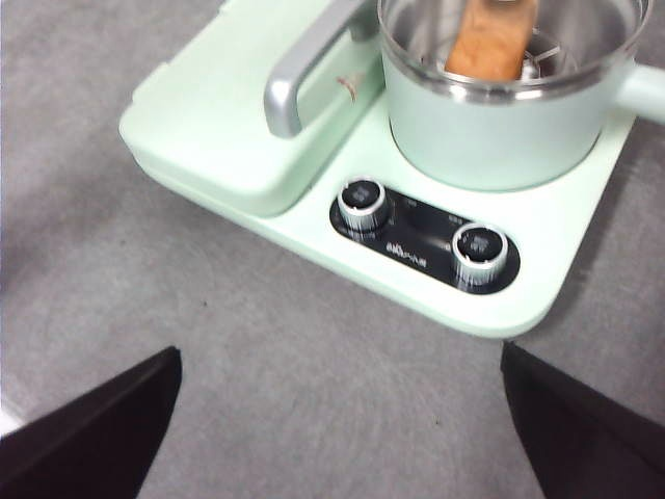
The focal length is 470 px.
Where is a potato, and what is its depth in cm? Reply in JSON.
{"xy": [488, 42], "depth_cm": 29.0}
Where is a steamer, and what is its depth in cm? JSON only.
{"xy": [499, 129], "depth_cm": 27.4}
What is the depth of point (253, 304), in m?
0.374
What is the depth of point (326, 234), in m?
0.328
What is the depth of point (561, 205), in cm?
31.0
